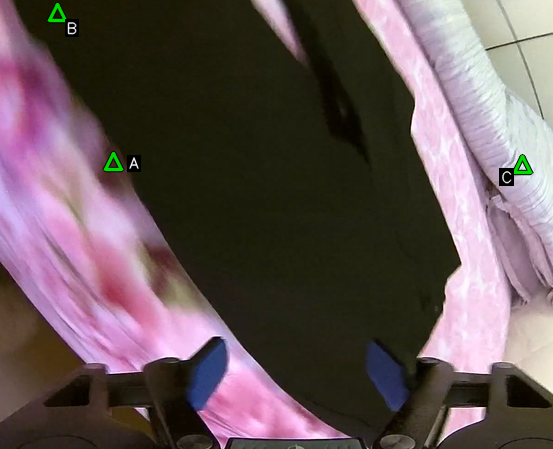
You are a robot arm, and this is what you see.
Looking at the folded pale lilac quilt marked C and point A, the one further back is the folded pale lilac quilt marked C.
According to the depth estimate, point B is 169 mm from the camera.
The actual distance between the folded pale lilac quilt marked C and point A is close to 791 mm.
